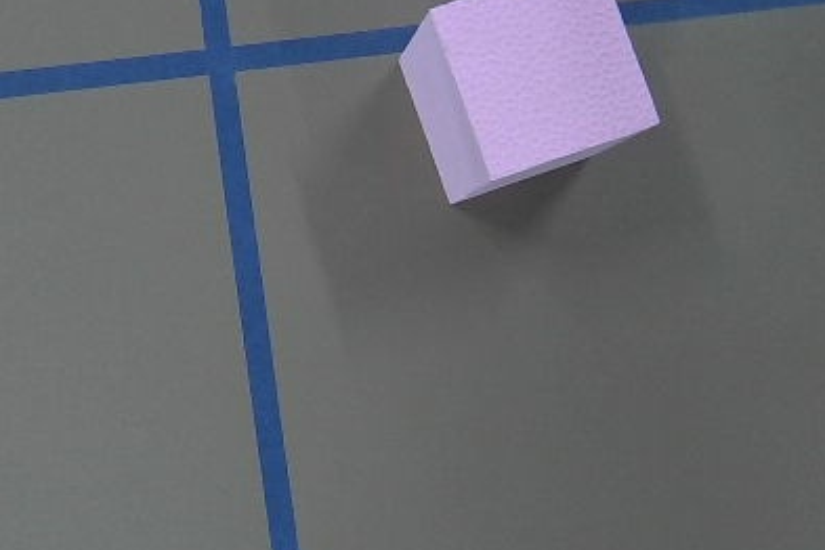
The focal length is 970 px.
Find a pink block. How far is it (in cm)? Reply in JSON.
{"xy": [525, 82], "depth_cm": 31.2}
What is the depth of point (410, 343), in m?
0.370
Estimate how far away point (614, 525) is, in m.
0.371
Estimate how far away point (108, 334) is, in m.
0.361
